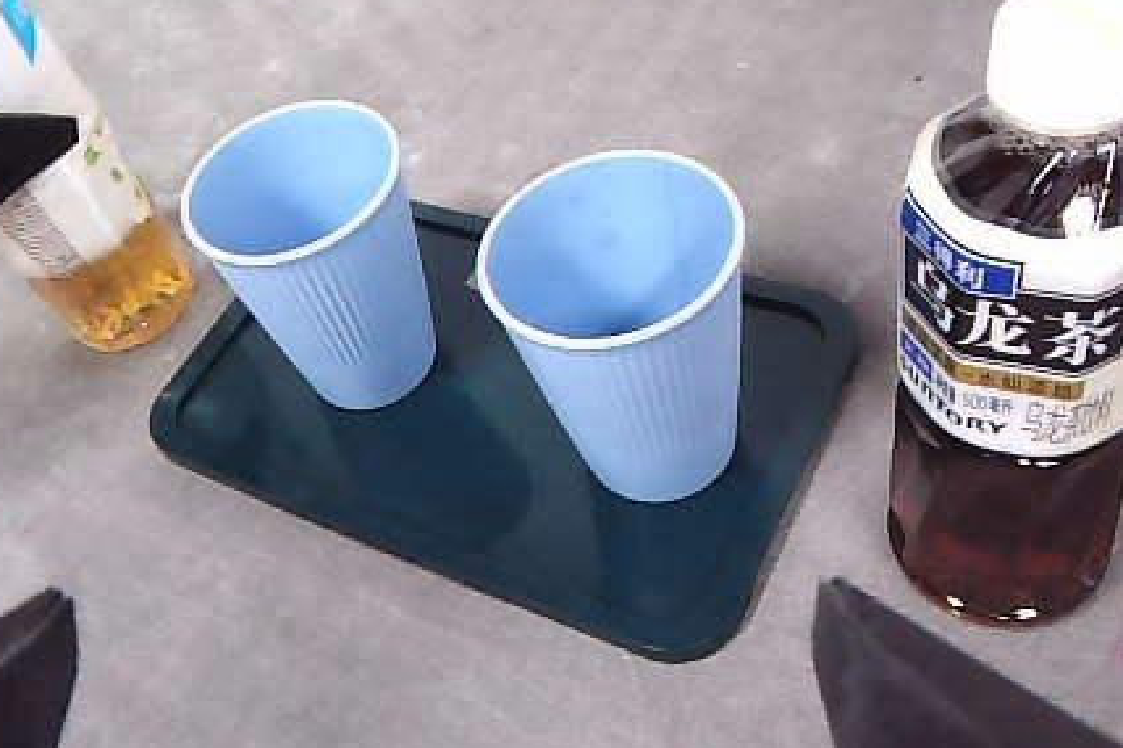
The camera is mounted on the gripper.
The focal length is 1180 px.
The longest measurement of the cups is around 119 mm.
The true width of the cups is 72 mm.
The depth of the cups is 408 mm.
